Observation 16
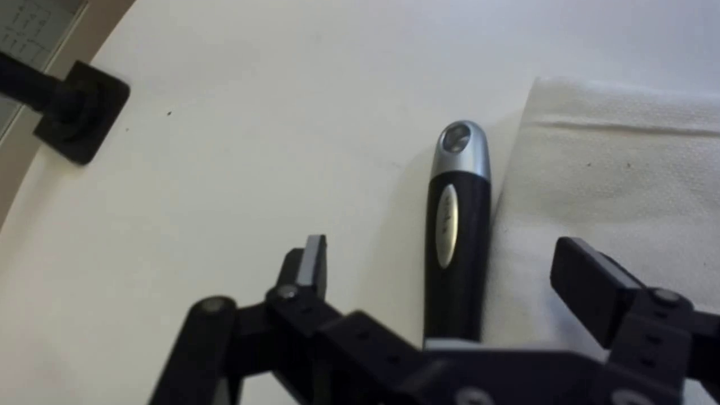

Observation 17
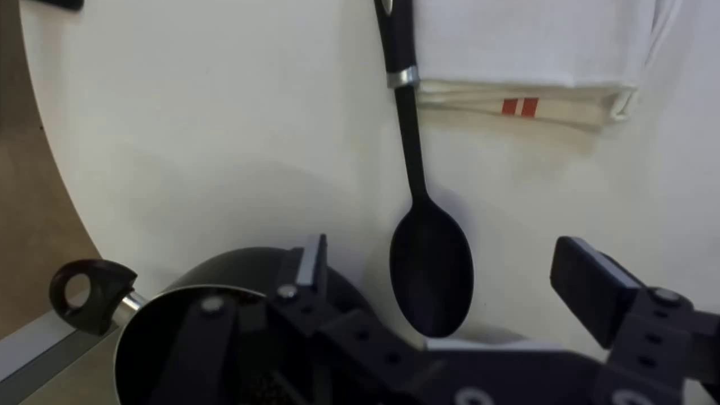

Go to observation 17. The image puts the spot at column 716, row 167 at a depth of 12.2 inches.
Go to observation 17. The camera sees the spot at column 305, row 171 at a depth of 15.0 inches.
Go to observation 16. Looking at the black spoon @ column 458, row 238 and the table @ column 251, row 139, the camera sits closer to the black spoon.
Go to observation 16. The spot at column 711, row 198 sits 6.5 inches from the camera.
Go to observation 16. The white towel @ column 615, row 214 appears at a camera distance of 6.8 inches.
